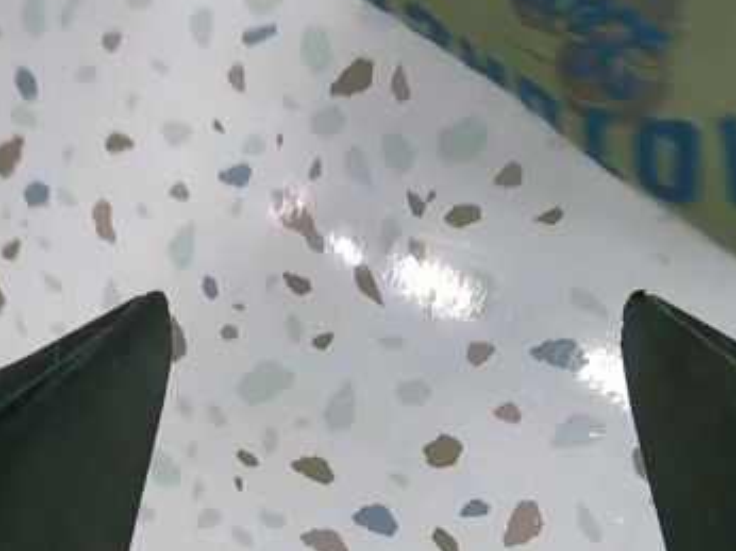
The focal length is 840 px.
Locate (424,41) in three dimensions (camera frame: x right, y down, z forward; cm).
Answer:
(2.1, -8.7, 30.5)

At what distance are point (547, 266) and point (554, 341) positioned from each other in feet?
0.088

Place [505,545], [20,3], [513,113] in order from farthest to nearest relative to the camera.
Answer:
[20,3]
[505,545]
[513,113]

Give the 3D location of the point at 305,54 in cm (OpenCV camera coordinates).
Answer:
(-2.5, -8.7, 32.5)

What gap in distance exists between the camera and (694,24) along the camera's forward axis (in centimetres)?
24.5

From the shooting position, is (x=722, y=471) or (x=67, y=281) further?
(x=67, y=281)

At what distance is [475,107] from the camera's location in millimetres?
300

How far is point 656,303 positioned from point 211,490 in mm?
276

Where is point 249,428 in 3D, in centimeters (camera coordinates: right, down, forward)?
(-4.9, 6.4, 35.9)

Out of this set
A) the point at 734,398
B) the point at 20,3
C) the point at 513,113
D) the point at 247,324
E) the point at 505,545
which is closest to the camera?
the point at 734,398

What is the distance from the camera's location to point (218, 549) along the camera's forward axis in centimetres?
37.4

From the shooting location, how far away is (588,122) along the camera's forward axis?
0.266 metres

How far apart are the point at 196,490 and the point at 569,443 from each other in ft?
0.545

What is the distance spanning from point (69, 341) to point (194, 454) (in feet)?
0.862

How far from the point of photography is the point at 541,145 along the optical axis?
29.2cm

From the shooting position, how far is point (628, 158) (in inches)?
10.35

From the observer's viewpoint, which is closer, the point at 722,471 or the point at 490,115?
the point at 722,471

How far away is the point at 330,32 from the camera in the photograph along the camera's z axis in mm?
320

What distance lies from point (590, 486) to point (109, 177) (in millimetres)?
238

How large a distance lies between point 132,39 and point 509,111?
17.0 cm

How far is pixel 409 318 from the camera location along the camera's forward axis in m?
0.322

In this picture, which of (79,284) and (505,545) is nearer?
(505,545)

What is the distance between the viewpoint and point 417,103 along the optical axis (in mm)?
309
